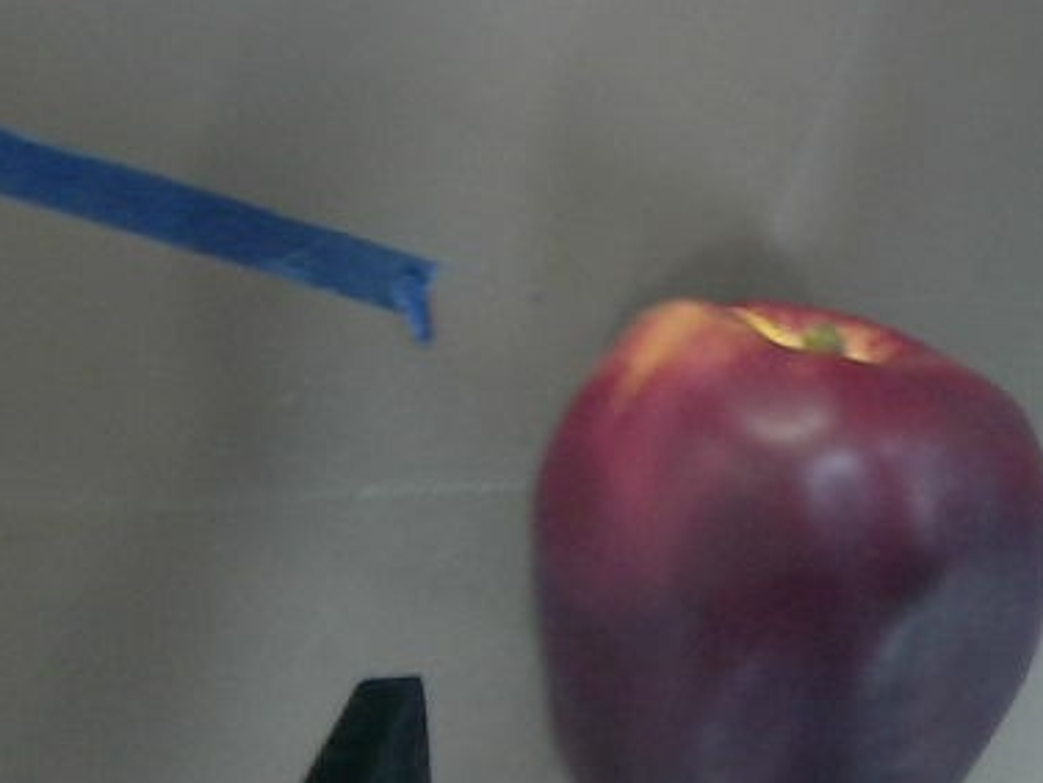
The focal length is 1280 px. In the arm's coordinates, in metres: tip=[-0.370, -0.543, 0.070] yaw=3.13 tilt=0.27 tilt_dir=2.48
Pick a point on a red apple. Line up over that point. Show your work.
Red apple: at (798, 510)
Where the gripper would land: (786, 652)
Offset right in the image ≈ 0.003 m
Offset up in the image ≈ 0.018 m
Image right, in the arm's axes = (cos(yaw), sin(yaw)) = (cos(3.13), sin(3.13)) = (-1.000, 0.012)
Image up, in the arm's axes = (-sin(yaw), cos(yaw)) = (-0.012, -1.000)
Move = offset right × image right + offset up × image up = 0.003 × (-1.000, 0.012) + 0.018 × (-0.012, -1.000) = (-0.003, -0.018) m
Target = tip + move = (-0.370, -0.543) + (-0.003, -0.018) = (-0.373, -0.561) m
Distance to move = √((-0.003)² + (-0.018)²) = 0.018 m
Lined up before the move (within 0.02 m)? 0.018 < 0.02, so yes
